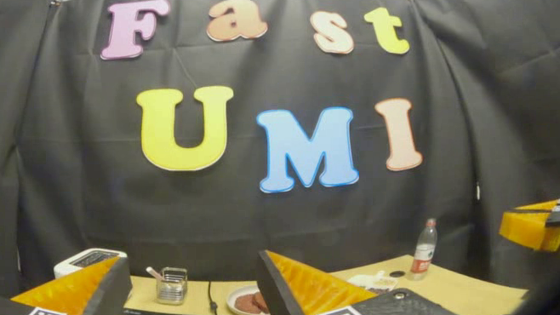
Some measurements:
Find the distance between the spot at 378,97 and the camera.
About 1087 millimeters.
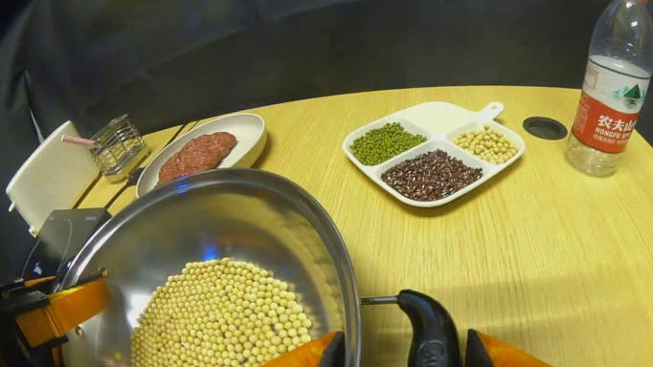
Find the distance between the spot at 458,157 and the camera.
About 272 millimeters.
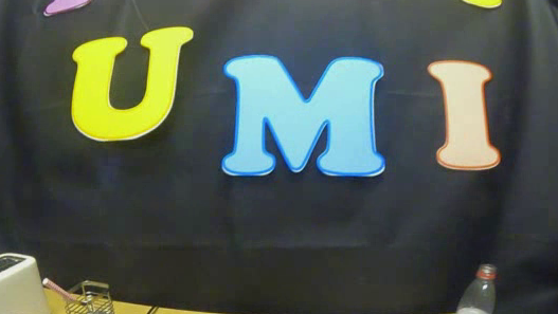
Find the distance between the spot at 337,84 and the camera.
About 745 millimeters.
